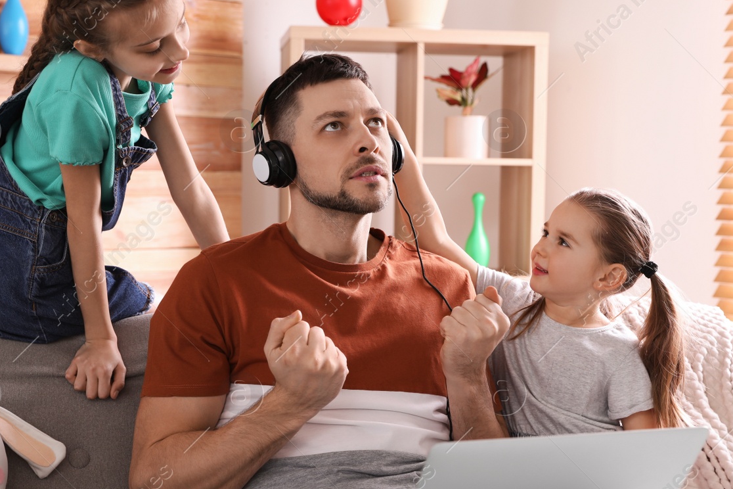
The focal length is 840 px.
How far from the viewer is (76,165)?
51.4 inches

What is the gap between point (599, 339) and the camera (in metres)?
1.40

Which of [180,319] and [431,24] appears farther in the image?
[431,24]

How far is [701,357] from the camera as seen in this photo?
164cm

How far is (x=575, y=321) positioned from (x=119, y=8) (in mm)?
904

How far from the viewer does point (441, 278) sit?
4.86ft

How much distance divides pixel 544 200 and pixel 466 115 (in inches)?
15.9

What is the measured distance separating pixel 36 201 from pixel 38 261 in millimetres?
98

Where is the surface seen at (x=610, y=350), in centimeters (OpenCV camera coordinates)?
(41, 18, 139)

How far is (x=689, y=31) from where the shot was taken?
2591 mm

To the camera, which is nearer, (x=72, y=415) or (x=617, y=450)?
(x=617, y=450)

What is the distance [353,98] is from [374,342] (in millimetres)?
409

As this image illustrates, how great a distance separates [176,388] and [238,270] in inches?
8.4

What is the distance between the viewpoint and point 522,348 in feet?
4.78

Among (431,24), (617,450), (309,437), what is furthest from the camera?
(431,24)

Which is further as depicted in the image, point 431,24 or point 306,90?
point 431,24

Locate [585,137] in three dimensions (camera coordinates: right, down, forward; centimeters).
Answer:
(76, -37, 292)

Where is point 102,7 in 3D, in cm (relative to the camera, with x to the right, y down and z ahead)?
(-41, -37, 130)

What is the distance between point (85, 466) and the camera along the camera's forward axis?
51.6 inches

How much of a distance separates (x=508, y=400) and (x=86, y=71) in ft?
2.91

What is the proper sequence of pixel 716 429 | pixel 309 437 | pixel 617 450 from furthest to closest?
1. pixel 716 429
2. pixel 309 437
3. pixel 617 450

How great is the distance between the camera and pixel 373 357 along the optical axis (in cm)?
131

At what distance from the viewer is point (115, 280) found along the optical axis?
1548mm
